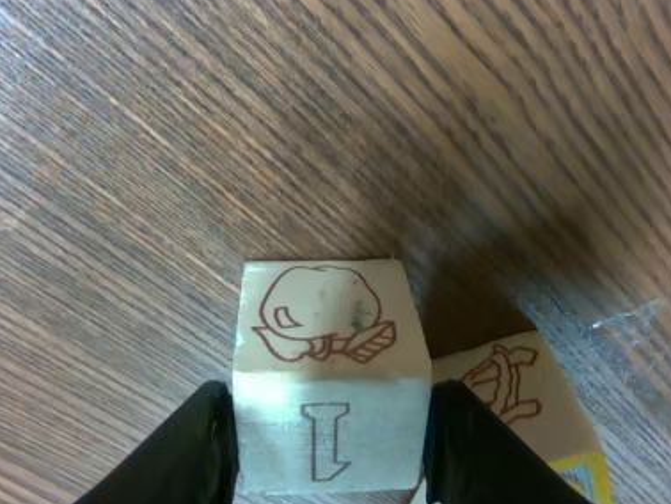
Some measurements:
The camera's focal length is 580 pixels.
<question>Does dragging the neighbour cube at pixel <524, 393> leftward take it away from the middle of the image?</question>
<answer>No.</answer>
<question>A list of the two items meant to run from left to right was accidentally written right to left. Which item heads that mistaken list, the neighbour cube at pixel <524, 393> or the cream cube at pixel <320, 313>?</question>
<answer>The neighbour cube.</answer>
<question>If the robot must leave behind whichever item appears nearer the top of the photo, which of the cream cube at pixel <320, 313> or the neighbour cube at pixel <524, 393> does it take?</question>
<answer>The neighbour cube.</answer>
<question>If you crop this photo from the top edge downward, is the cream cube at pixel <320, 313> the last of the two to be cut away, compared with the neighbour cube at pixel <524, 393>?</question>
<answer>No.</answer>
